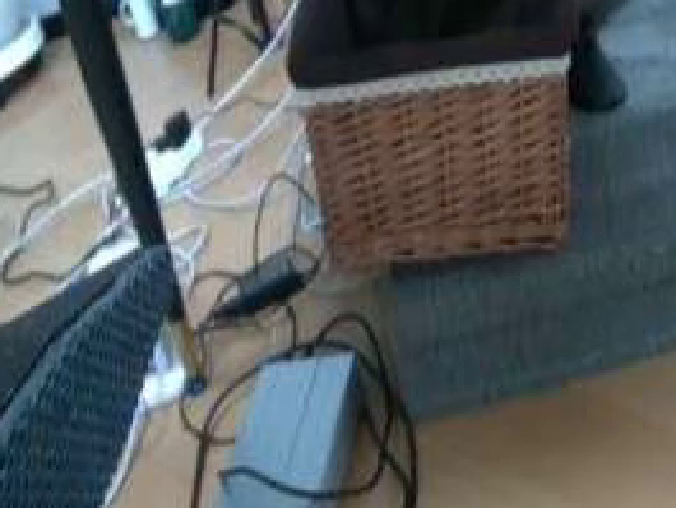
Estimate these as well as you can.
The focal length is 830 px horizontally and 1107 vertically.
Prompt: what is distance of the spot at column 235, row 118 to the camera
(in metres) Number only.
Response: 1.91

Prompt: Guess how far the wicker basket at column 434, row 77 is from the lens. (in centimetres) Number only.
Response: 91

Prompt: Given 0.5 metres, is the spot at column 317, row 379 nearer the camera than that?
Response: Nope

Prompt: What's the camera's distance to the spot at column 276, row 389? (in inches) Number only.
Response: 43

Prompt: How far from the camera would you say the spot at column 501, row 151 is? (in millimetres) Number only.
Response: 944

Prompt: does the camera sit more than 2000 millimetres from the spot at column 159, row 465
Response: Nope

